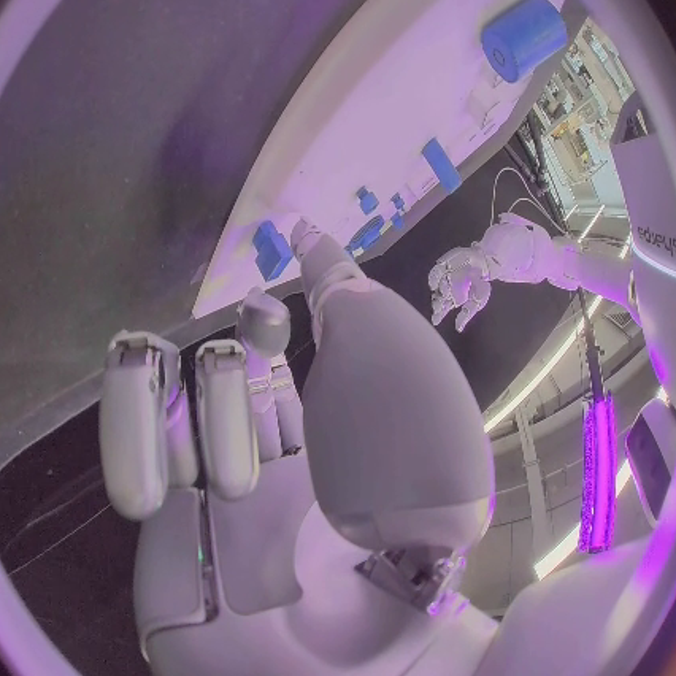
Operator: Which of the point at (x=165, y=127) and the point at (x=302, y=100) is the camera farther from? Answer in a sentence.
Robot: The point at (x=302, y=100) is deeper.
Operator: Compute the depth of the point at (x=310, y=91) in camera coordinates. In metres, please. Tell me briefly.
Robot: About 0.061 metres from the camera.
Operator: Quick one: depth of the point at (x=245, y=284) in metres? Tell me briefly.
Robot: Maybe 0.179 metres.
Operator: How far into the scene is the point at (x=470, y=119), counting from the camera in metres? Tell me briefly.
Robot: Close to 0.148 metres.
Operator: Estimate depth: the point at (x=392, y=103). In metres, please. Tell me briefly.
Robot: Looks like 0.076 metres.
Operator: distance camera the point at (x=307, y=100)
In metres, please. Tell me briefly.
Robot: Close to 0.064 metres.
